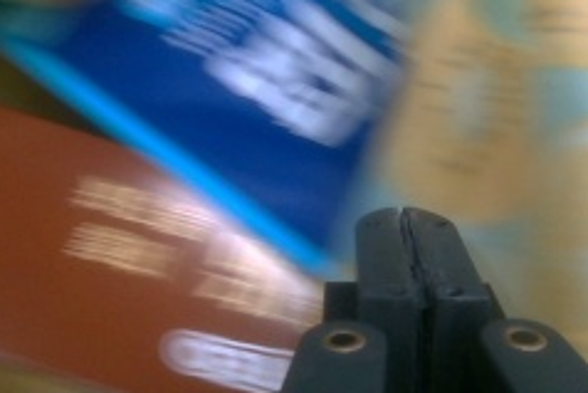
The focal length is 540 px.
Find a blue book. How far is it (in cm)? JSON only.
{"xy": [235, 67], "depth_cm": 14.0}
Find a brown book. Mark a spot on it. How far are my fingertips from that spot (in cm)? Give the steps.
Where the fingertips would meet: pixel (392, 246), depth ~ 11.2 cm
Brown book: pixel (38, 253), depth ~ 11.4 cm
Forward = object depth - fingertip depth = 11.4 - 11.2 = 0.2 cm
Right of the fingertips ~ -7.6 cm
Down from the fingertips ~ 0.2 cm
Distance = sqrt(forward**2 + right**2 + down**2) = sqrt(0.2**2 + (-7.6)**2 + 0.2**2) = 7.6 cm
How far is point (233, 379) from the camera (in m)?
0.111
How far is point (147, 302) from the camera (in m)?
0.114
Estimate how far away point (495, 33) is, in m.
0.157
